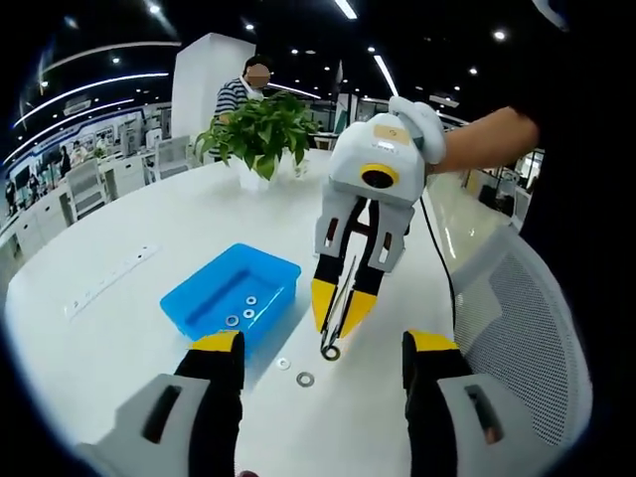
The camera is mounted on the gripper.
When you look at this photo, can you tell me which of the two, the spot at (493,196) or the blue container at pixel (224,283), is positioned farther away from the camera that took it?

spot at (493,196)

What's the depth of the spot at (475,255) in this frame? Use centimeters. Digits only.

33.6

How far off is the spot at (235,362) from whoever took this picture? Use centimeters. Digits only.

7.5

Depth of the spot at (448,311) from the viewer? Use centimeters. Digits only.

29.8

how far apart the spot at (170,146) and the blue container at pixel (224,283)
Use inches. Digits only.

97.6

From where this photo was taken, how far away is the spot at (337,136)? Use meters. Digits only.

1.767

